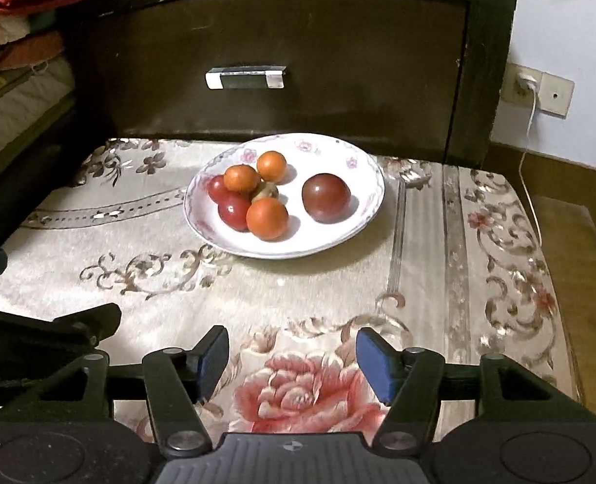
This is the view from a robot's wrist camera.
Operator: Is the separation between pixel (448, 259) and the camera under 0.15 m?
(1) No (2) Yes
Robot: 1
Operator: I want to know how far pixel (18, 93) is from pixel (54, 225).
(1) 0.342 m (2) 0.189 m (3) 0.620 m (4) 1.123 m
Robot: 2
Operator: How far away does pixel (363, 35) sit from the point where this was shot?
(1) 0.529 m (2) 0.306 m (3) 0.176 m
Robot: 2
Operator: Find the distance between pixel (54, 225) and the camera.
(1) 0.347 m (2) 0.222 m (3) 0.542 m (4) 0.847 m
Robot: 1
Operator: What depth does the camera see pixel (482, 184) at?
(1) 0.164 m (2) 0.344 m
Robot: 2
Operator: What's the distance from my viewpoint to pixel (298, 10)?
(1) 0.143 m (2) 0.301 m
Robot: 2
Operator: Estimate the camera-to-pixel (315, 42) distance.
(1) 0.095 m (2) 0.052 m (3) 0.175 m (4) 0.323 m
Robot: 4
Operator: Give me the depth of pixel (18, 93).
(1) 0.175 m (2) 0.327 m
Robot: 2
